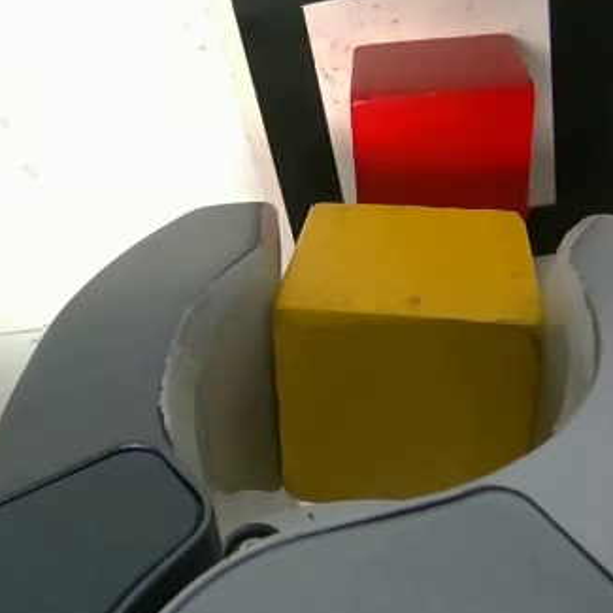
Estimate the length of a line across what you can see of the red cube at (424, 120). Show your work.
Real size ≈ 4.0 cm
Endpoints: (351, 116), (532, 126)
Size in the image = sqrt((532 - 351)^2 + (126 - 116)^2) = 181 px
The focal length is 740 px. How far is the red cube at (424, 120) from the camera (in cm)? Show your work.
Depth = focal length * real size / size in the image = 740 * 4.0 / 181 = 16.4 cm
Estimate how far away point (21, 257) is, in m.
0.249
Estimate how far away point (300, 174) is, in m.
0.220
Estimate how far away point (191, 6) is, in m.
0.195
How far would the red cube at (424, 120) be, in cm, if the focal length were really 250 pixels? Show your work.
Depth = focal length * real size / size in the image = 250 * 4.0 / 181 = 5.5 cm
